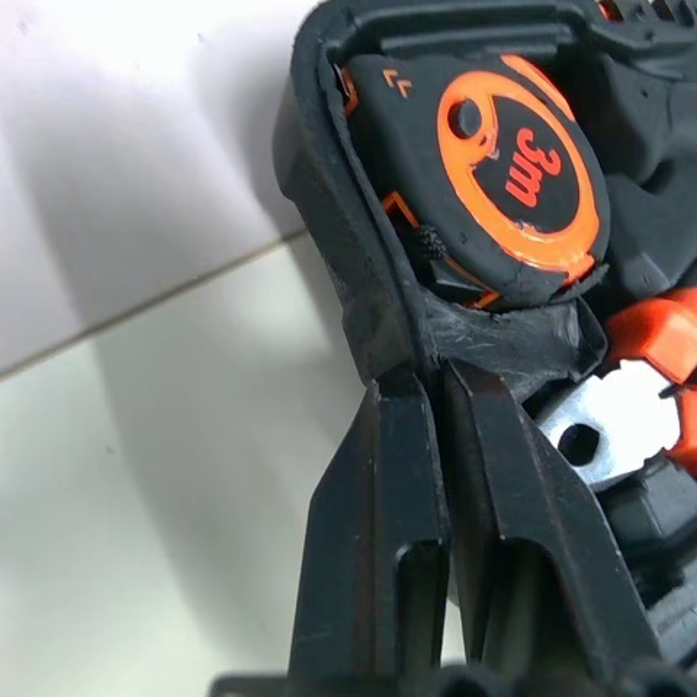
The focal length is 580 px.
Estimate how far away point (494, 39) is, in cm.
12.4
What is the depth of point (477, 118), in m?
0.10
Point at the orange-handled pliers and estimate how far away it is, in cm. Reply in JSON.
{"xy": [617, 420], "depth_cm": 10.9}
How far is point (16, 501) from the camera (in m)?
0.10
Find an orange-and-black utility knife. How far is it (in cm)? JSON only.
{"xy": [481, 166], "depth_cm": 10.3}
